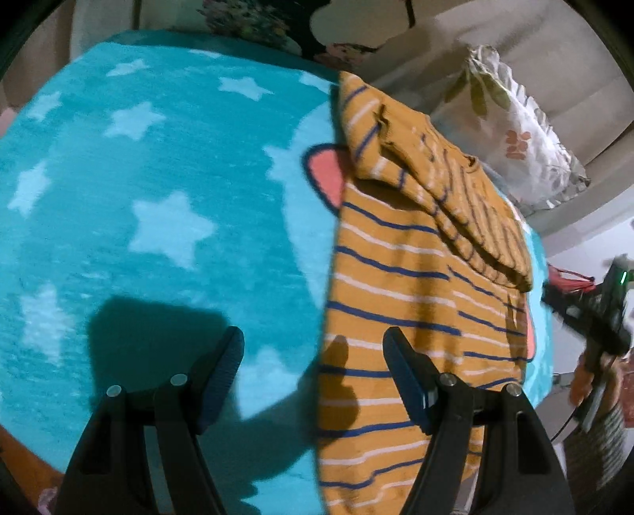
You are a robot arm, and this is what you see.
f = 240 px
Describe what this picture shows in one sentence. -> A yellow-orange striped garment lies partly folded on a turquoise blanket with a star pattern, with black gripper fingers in the foreground, a pale floral cushion behind, and a person's hand near another black device on the right.
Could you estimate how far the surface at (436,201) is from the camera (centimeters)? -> It's 20 centimetres away.
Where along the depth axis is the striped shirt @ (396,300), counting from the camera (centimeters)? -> 17 centimetres, roughly.
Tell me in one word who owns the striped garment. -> Unknown
